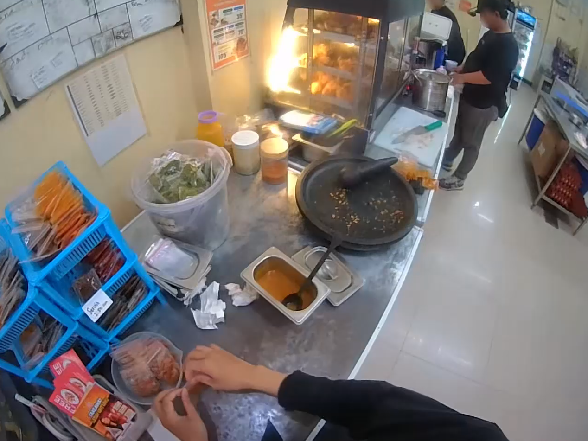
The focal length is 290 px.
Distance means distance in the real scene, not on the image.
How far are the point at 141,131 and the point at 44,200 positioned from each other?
473 millimetres

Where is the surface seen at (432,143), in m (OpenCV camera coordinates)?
(0.625, -0.337, 1.140)

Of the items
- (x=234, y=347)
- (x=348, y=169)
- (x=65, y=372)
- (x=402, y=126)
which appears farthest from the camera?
(x=402, y=126)

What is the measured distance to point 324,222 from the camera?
0.796 metres

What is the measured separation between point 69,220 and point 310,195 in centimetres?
63.8

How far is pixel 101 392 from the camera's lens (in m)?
0.415

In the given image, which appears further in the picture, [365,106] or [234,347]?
[365,106]

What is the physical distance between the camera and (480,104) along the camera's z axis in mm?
1545

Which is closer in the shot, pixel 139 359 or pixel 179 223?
pixel 139 359

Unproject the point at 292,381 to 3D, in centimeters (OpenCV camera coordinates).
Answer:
(0.2, 26.8, 42.4)

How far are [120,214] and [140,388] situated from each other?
0.596 m

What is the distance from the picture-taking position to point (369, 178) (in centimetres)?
90.8

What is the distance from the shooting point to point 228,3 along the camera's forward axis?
74.9 cm

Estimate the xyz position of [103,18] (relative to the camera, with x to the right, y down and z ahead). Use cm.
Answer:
(-48.7, -52.8, 47.9)

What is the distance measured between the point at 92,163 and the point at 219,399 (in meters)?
0.719

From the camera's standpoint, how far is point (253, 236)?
81.9 cm

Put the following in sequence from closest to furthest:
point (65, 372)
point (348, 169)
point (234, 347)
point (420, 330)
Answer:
point (65, 372), point (234, 347), point (348, 169), point (420, 330)

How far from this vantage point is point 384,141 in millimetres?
1129

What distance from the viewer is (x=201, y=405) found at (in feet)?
1.658

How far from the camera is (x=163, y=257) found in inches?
24.83

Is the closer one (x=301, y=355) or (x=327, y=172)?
(x=301, y=355)

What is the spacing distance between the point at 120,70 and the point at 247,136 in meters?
0.469

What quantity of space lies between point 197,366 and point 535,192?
301.6cm
